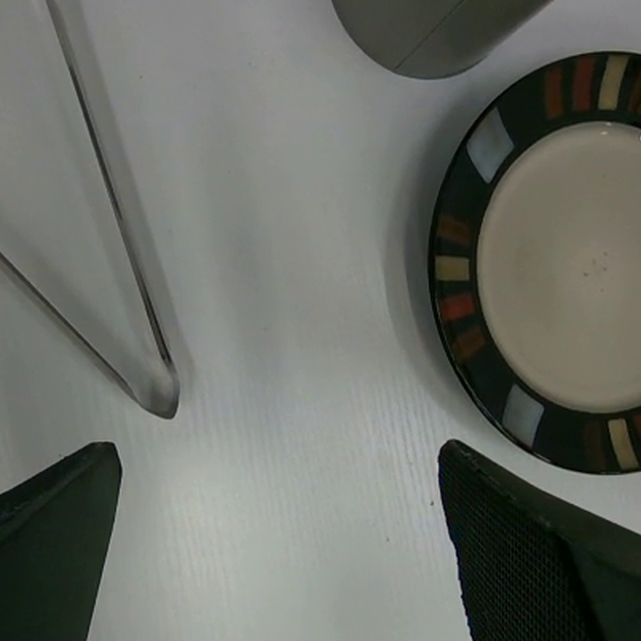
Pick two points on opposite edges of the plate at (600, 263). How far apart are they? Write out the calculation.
True size ≈ 22.0 cm
Edge pixels: (600, 53), (600, 472)
Apparent size = 472 - 53 = 419 px
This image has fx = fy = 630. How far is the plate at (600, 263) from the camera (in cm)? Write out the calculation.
Distance = focal length · true size / apparent size = 630 · 22.0 / 419 = 33.1 cm
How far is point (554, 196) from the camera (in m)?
0.335
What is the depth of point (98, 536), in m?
0.136
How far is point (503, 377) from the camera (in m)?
0.326
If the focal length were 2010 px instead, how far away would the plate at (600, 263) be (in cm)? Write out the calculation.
Distance = focal length · true size / apparent size = 2010 · 22.0 / 419 = 105.5 cm
